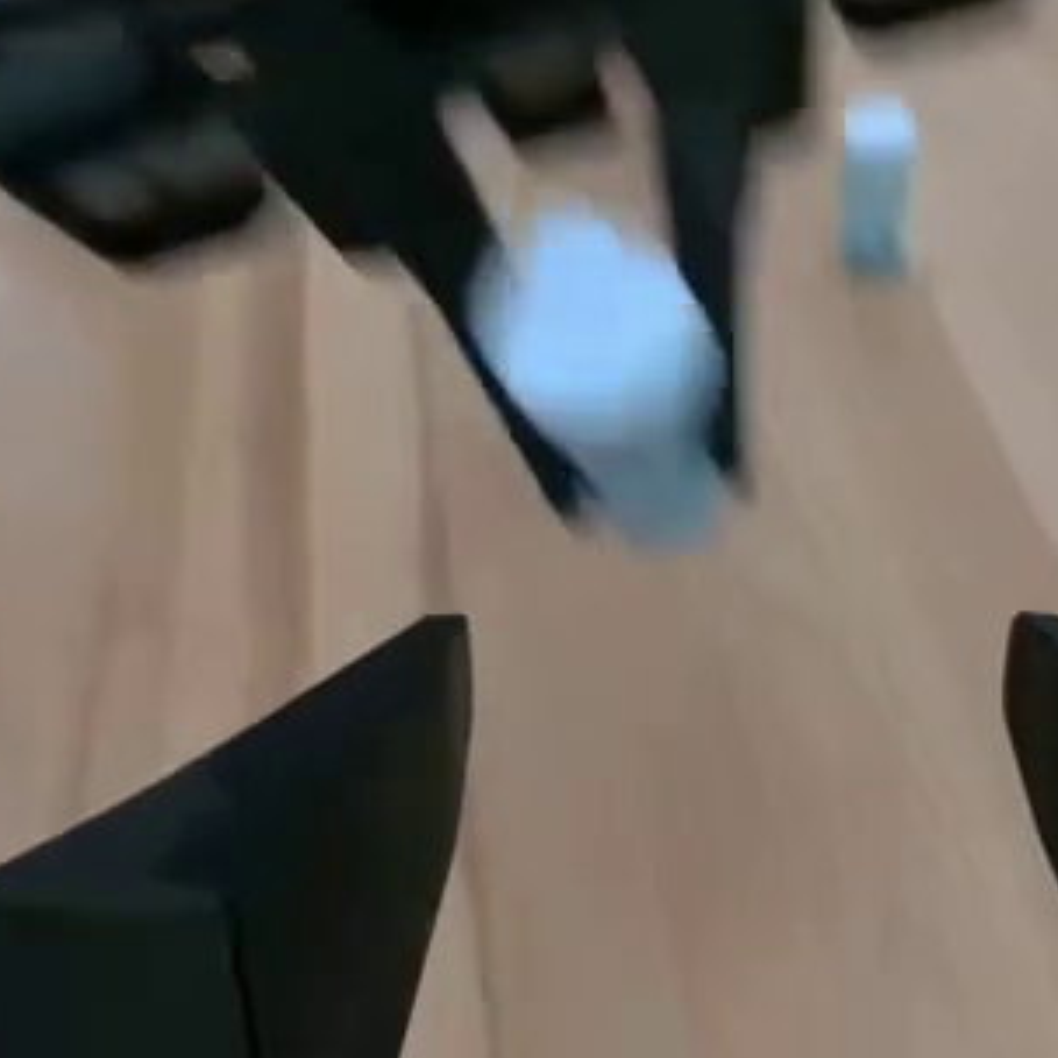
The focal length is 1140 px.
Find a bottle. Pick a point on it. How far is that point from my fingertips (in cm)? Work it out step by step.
Where the fingertips would meet: at (735, 657), depth ≈ 10.9 cm
Bottle: at (595, 333), depth ≈ 13.9 cm
Ahead = object depth - fingertip depth = 13.9 - 10.9 = 3.0 cm
Right of the fingertips ≈ -1.4 cm
Down from the fingertips ≈ -3.5 cm
Total distance = √(ahead² + right² + down²) = √(3.0² + (-1.4)² + (-3.5)²) = 4.8 cm
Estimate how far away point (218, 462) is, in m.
0.42
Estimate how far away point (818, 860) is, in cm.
29.8
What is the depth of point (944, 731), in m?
0.32
